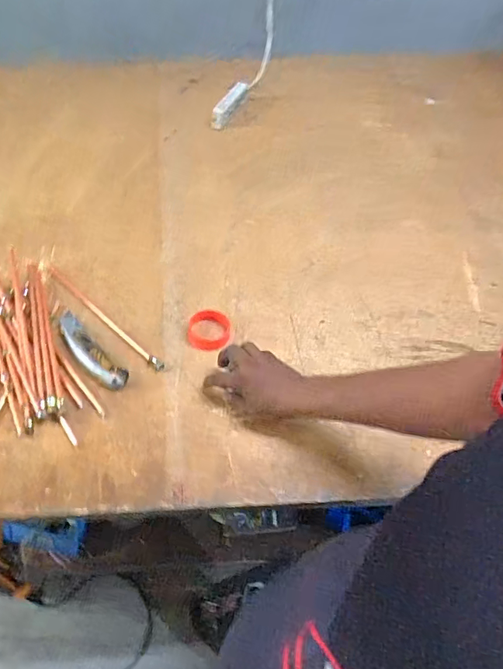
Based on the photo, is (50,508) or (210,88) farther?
(210,88)

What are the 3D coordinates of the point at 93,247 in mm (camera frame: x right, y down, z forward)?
(-302, -155, 828)

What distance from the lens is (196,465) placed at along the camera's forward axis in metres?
0.592

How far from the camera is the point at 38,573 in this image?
0.947m

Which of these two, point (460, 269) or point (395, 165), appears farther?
point (395, 165)

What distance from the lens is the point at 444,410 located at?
0.494 m

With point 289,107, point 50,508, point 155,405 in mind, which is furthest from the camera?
point 289,107

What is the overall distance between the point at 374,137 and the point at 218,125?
356 millimetres

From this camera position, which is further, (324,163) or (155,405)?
(324,163)

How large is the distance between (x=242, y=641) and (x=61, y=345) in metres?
0.474

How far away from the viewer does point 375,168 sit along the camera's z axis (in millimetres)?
1106

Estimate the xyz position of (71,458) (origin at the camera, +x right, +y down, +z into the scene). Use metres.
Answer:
(-0.250, 0.174, 0.572)

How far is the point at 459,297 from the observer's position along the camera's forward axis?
2.784ft

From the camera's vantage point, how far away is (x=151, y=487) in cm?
56.0

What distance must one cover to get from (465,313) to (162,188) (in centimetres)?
59.6

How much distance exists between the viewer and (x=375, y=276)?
867 mm

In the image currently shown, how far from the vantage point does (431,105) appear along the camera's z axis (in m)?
1.243

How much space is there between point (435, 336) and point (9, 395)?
66.5 centimetres

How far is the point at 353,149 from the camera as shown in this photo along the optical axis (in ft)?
3.713

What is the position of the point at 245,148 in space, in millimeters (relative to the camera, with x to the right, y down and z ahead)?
(-32, -407, 1095)

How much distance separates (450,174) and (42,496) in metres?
1.070

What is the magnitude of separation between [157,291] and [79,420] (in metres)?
0.270

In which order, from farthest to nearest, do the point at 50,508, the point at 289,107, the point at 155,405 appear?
the point at 289,107
the point at 155,405
the point at 50,508
